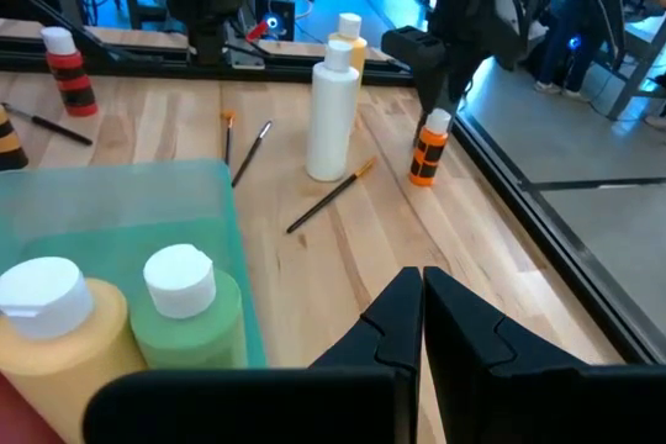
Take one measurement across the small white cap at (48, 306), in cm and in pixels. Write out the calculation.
True size ≈ 3.3 cm
Edge pixels: (26, 261), (62, 334)
Size in pixels = √((62 - 26)² + (334 - 261)²) = 81 px
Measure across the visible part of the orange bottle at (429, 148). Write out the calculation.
True size ≈ 10.1 cm
Edge pixels: (417, 184), (442, 110)
Size in pixels = √((442 - 417)² + (184 - 110)²) = 78 px
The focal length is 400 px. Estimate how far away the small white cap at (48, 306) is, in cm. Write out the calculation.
Depth = focal length × true size / size in pixels = 400 × 3.3 / 81 = 16.3 cm
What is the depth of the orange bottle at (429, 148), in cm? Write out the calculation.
Depth = focal length × true size / size in pixels = 400 × 10.1 / 78 = 51.8 cm
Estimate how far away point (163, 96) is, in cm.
57.8
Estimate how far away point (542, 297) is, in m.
0.428
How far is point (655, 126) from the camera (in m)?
3.128
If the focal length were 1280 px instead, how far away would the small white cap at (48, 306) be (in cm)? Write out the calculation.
Depth = focal length × true size / size in pixels = 1280 × 3.3 / 81 = 52.1 cm
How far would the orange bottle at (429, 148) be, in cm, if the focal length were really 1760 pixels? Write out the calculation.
Depth = focal length × true size / size in pixels = 1760 × 10.1 / 78 = 227.9 cm
